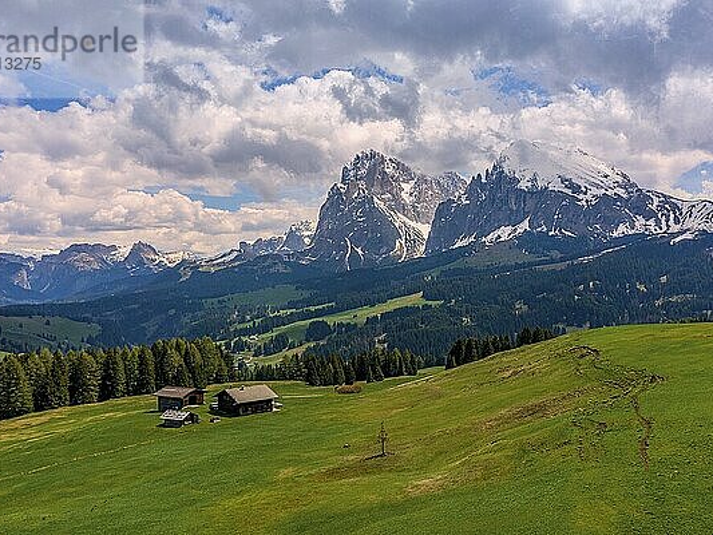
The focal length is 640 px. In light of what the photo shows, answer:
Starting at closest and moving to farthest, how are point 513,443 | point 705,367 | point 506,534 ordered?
point 506,534
point 513,443
point 705,367

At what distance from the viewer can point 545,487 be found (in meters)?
47.1

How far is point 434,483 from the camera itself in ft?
181

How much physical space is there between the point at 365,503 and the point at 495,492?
1098cm

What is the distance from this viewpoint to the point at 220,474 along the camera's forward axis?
239ft

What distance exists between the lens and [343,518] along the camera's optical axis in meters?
50.6

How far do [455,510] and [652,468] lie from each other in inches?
573

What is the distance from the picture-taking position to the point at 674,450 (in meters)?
49.5

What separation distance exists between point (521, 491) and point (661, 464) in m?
10.4

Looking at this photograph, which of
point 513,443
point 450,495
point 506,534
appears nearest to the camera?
point 506,534

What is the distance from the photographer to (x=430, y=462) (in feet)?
212

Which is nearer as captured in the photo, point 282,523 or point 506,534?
point 506,534

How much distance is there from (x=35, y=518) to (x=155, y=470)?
17729mm

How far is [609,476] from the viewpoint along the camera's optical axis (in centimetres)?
4656

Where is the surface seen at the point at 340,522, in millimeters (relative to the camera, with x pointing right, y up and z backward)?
(-1259, -19886, -49822)

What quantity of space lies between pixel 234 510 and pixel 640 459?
3439 cm

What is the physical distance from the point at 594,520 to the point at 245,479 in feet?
131

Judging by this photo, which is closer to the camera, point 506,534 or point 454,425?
point 506,534

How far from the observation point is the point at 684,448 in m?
49.5

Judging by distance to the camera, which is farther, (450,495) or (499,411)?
(499,411)

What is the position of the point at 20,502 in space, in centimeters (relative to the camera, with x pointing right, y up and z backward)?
(-3779, -2644, -7119)

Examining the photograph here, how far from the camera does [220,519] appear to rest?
55298 millimetres

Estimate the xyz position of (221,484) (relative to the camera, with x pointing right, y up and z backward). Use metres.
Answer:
(-14.35, -23.10, -67.59)
